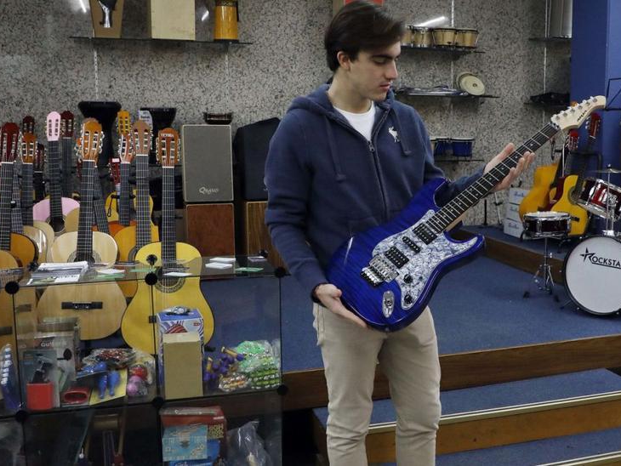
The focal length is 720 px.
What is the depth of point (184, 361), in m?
2.506
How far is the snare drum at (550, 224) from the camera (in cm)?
451.2
